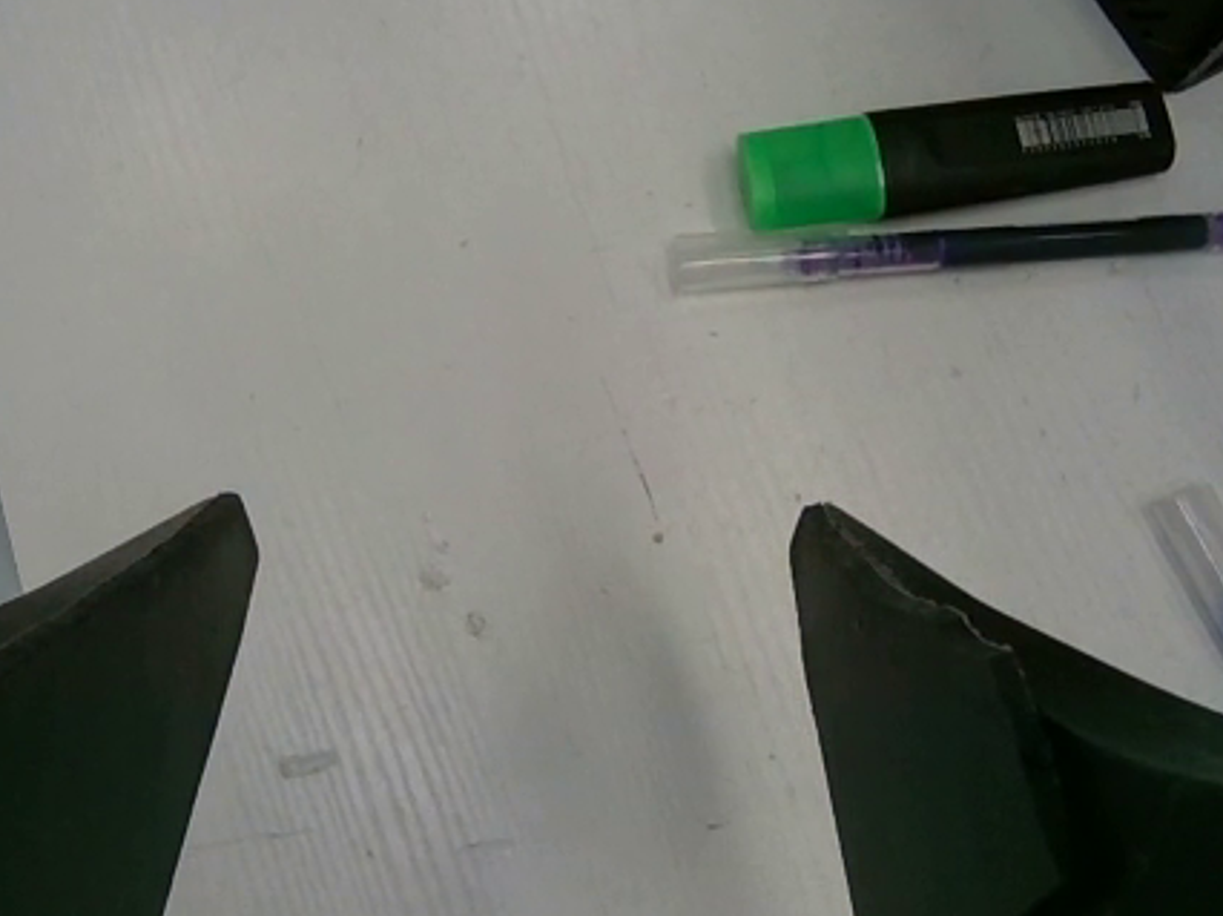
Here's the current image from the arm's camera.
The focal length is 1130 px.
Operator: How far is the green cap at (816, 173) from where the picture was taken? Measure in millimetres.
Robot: Somewhere near 272 millimetres.
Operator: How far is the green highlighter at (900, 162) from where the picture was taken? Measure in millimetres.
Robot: Somewhere near 271 millimetres.
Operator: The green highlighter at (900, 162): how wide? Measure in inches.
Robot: Roughly 1.0 inches.
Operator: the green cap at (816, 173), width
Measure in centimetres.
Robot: Maybe 2.4 centimetres.
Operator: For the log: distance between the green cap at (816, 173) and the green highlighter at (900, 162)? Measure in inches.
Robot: It comes to 0.8 inches.
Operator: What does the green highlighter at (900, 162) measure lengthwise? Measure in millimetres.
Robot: About 107 millimetres, I think.
